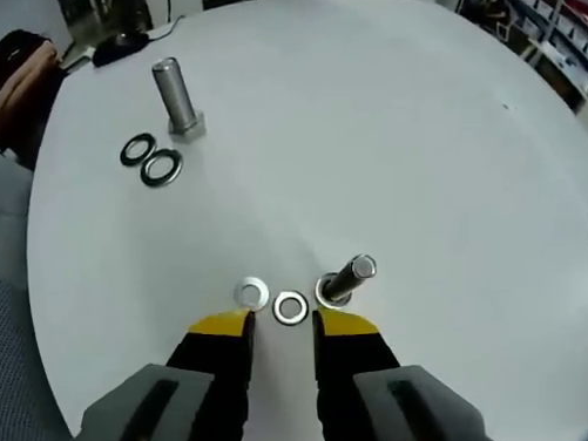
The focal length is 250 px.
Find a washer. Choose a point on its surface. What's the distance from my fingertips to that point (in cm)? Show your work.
Where the fingertips would meet: pixel (292, 303), depth: about 12.8 cm
Washer: pixel (288, 296), depth: about 13.0 cm
Forward = object depth - fingertip depth = 13.0 - 12.8 = 0.2 cm
Right of the fingertips: about -0.2 cm
Down from the fingertips: about -0.4 cm
Distance = sqrt(forward^2 + right^2 + down^2) = sqrt(0.2^2 + (-0.2)^2 + (-0.4)^2) = 0.5 cm
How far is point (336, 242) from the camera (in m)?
0.145
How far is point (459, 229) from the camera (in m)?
0.143
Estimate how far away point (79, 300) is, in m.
0.127
